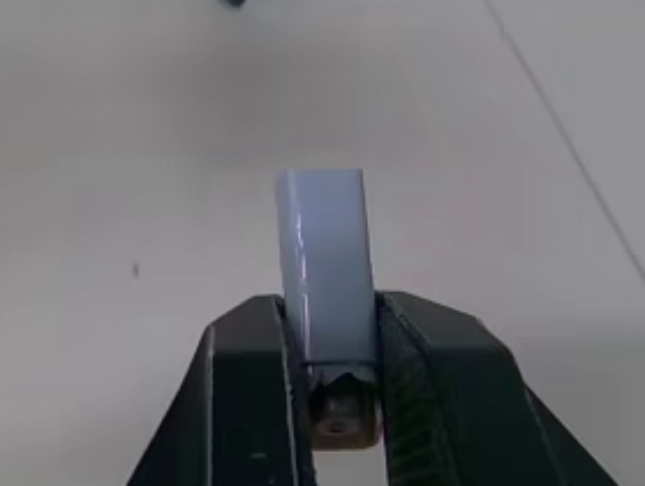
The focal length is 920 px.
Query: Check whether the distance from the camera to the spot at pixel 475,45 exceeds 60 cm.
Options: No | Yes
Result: No
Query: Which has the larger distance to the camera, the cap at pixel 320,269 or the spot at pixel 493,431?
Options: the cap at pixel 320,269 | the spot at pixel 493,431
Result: the cap at pixel 320,269
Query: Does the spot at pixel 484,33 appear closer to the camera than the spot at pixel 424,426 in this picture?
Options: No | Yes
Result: No
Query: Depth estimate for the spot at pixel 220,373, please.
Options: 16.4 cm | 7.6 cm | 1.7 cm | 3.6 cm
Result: 7.6 cm
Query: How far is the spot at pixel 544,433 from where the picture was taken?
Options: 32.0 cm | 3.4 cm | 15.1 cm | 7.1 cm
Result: 7.1 cm
